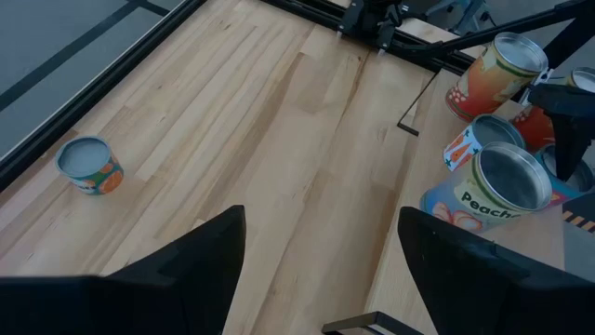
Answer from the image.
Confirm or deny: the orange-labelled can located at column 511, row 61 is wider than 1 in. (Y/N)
Y
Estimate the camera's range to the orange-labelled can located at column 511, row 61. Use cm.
35.0 cm or so.
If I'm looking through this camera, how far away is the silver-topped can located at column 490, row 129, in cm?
Close to 35.0 cm.
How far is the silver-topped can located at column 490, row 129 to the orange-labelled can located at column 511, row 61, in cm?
Estimated: 8.4 cm.
